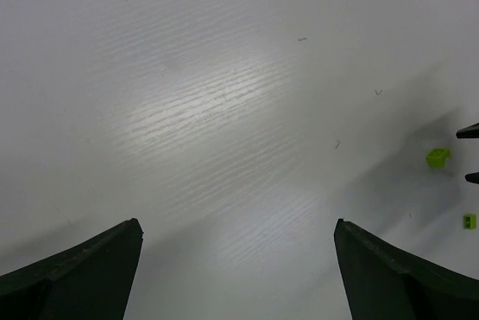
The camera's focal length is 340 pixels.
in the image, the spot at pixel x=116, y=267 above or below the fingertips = below
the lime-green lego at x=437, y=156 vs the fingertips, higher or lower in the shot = higher
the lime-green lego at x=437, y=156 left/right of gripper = right
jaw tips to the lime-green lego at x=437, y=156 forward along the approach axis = 15 centimeters
